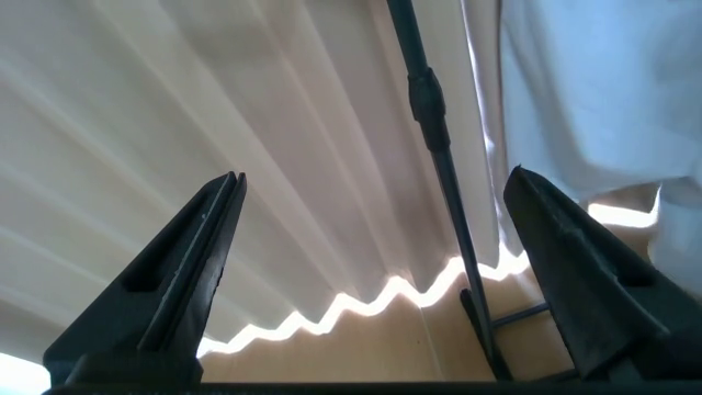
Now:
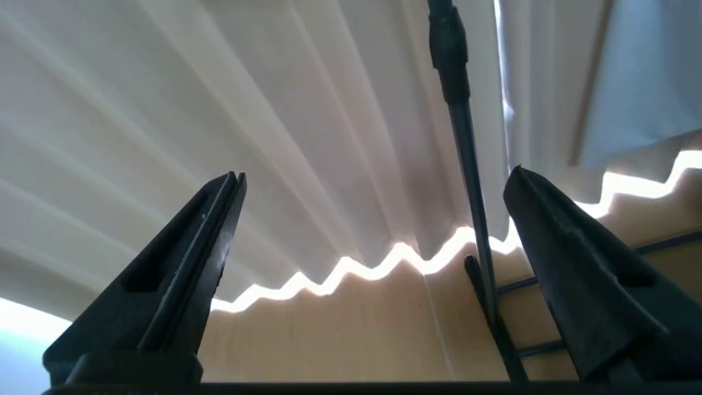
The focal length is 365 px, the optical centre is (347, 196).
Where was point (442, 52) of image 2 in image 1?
[421, 106]
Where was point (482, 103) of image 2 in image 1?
[465, 141]
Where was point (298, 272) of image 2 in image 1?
[295, 311]
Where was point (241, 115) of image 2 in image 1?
[236, 160]
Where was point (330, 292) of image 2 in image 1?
[327, 330]
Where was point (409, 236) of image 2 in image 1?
[404, 269]
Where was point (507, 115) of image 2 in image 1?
[488, 149]
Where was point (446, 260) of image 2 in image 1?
[442, 292]
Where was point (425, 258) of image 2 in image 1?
[420, 291]
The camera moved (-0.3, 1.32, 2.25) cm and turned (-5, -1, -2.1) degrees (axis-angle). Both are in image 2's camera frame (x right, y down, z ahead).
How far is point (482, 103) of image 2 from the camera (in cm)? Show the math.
In image 1: (465, 141)
Lens distortion: small
With the camera's turn undone = (465, 141) rotated by (5, 1, 2.1) degrees = (477, 112)
Shift in y = 112 − 103 = 9 px, too small to triangulate
Depth by eye ≈ 69.7 cm
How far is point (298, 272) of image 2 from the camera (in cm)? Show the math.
In image 1: (295, 311)
Lens distortion: small
With the camera's turn undone = (295, 311) rotated by (5, 1, 2.1) degrees = (299, 275)
Shift in y = 275 − 272 = 3 px, too small to triangulate
Depth by eye ≈ 117.9 cm
